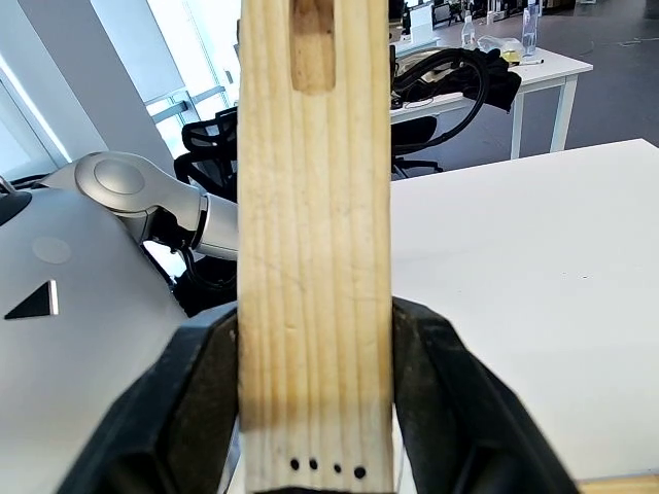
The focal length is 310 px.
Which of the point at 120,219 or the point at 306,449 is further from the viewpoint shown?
the point at 120,219

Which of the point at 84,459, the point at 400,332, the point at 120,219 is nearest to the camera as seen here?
the point at 84,459

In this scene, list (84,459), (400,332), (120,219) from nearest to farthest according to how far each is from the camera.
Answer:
(84,459), (400,332), (120,219)

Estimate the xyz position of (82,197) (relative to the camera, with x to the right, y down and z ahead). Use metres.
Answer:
(-0.236, -0.077, 0.307)

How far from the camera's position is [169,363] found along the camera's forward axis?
0.064 m

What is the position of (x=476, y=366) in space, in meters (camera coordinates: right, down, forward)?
(0.030, 0.018, 0.062)

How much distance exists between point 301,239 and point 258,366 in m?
0.036

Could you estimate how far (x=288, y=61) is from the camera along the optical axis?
8.5cm

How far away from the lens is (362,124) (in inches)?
3.30

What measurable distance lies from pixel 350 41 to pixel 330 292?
6.7 centimetres

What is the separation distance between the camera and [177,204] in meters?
0.360

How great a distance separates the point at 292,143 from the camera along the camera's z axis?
0.085m

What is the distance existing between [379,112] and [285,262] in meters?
0.048

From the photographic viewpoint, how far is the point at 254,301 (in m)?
0.084

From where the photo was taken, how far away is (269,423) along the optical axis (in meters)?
0.082

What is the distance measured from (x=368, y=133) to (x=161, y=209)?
33.1 cm

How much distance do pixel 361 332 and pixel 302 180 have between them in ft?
0.144

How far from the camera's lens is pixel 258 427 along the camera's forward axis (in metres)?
0.082

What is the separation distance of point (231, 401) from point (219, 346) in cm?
1.6

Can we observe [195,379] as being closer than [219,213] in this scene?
Yes

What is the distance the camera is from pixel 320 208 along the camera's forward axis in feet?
0.274

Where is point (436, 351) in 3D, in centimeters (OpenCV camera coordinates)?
(2.3, 1.6, 6.5)
